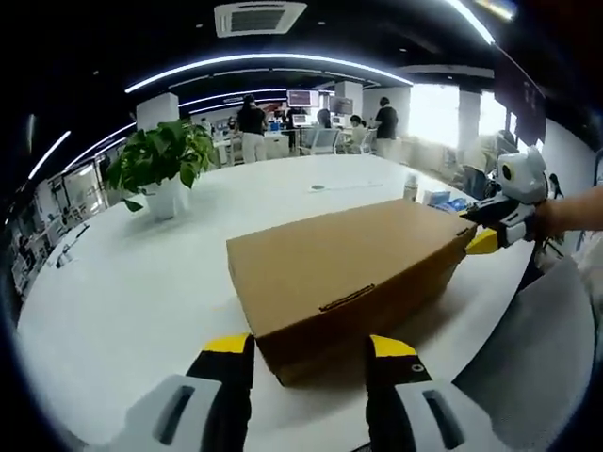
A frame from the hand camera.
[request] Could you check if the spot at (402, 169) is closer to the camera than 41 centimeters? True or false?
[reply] False.
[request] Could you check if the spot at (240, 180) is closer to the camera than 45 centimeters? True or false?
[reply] False.
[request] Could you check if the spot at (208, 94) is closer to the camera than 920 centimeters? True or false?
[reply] True.
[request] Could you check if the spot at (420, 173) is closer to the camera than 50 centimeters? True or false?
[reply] False.
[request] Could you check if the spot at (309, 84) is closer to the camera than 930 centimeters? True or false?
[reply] True.
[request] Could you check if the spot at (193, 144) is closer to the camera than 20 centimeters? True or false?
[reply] False.
